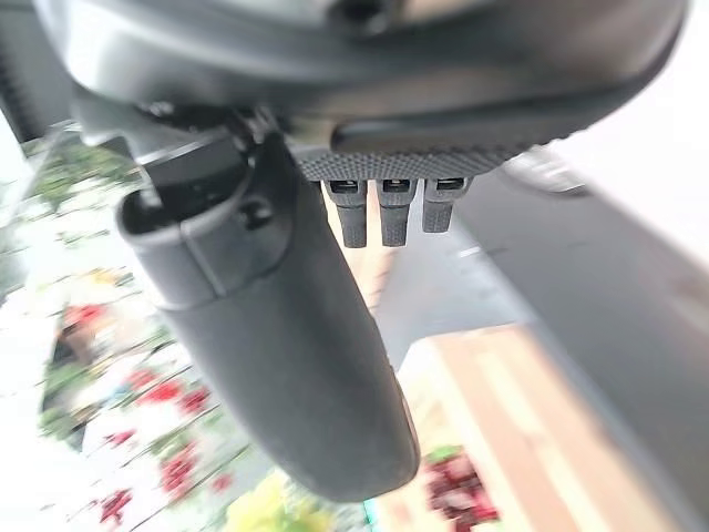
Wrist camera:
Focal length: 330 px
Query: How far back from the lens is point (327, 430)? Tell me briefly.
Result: 2.9in, roughly.
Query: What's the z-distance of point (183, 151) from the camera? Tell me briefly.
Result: About 2.0in.
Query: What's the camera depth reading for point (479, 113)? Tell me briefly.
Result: About 2.1in from the camera.
